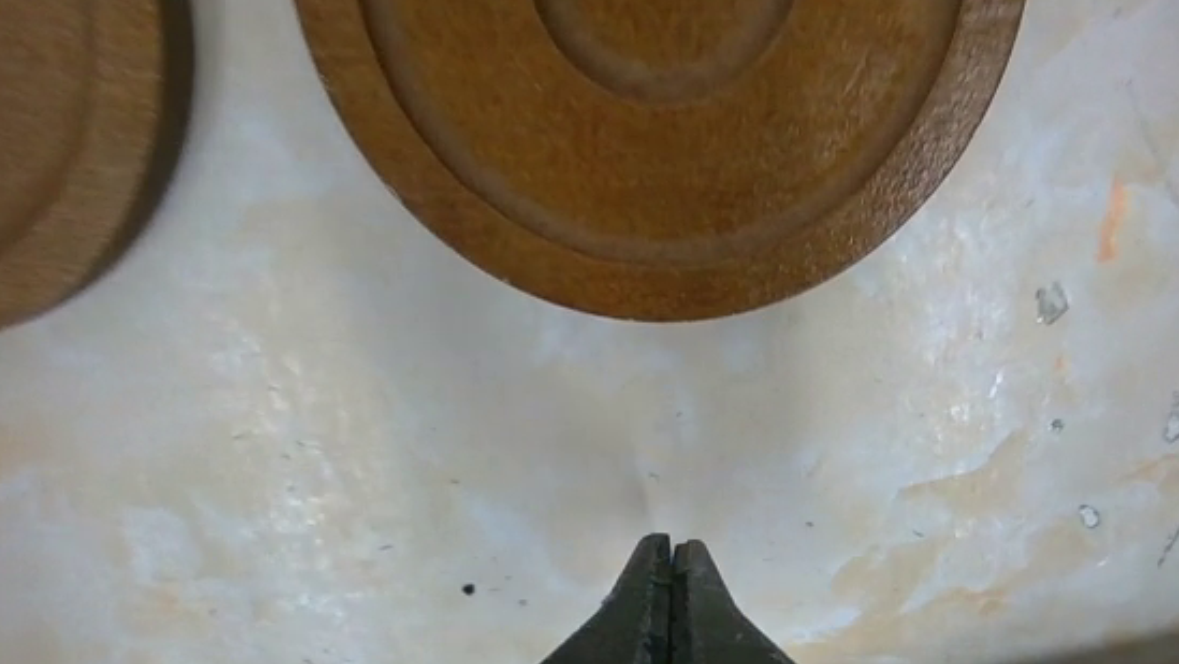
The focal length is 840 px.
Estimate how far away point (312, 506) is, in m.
0.158
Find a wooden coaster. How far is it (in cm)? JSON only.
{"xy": [651, 130], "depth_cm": 13.3}
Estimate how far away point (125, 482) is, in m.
0.154
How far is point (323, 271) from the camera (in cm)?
14.4
